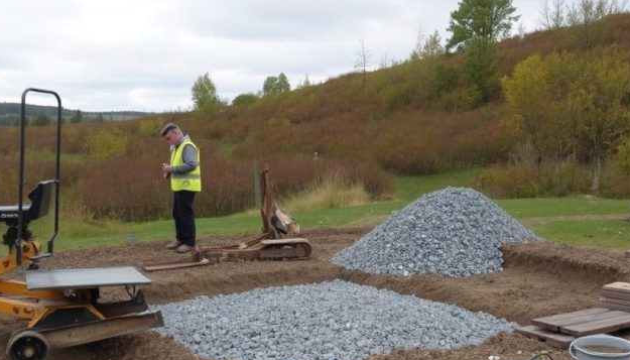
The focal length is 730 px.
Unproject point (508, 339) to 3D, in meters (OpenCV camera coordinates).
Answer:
(1.71, 1.41, 6.24)

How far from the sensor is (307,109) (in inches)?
1999

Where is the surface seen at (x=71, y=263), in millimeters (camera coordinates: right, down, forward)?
(-3420, 1192, 10630)

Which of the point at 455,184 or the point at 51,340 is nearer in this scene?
the point at 51,340

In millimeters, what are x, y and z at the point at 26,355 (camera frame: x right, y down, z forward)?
(-2267, 1394, 5960)

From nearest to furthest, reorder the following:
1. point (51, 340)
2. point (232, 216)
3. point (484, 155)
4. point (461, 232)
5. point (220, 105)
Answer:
point (51, 340), point (461, 232), point (232, 216), point (484, 155), point (220, 105)

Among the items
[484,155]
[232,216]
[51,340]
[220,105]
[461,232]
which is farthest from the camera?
[220,105]

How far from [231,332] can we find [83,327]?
4.13ft

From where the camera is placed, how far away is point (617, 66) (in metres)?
23.3

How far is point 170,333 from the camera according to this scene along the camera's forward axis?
268 inches

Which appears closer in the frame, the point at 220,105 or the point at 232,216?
the point at 232,216

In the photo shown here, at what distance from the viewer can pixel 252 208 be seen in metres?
21.6

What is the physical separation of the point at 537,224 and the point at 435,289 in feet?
19.9

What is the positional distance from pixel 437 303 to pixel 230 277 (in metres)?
2.78

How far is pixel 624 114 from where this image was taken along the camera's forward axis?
23083mm

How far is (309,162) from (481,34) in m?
24.0

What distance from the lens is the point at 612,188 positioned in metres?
22.7

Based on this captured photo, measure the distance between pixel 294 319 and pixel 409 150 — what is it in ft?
92.0

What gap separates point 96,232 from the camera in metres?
17.1

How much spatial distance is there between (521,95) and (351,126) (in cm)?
1979

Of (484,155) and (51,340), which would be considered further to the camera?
(484,155)

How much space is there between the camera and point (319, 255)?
1137 cm

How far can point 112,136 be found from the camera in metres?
37.4
